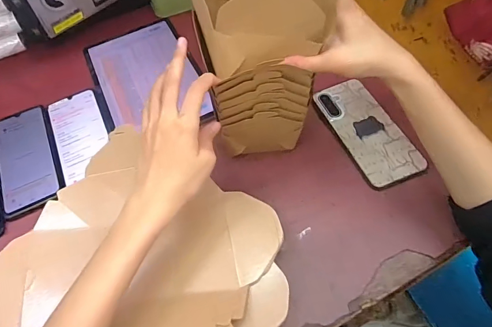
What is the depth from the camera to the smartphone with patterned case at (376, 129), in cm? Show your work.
Opposite edges: (334, 85), (403, 181)
Actual size across the view ≈ 16.1 cm
Size in the image = sqrt((403 - 334)^2 + (181 - 85)^2) = 118 px
Focal length ≈ 360 px
Distance = focal length * actual size / size in the image = 360 * 16.1 / 118 = 49.1 cm
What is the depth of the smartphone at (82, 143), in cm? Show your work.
Opposite edges: (63, 99), (82, 178)
Actual size across the view ≈ 12.1 cm
Size in the image = sqrt((82 - 63)^2 + (178 - 99)^2) = 81 px
Distance = focal length * actual size / size in the image = 360 * 12.1 / 81 = 53.8 cm
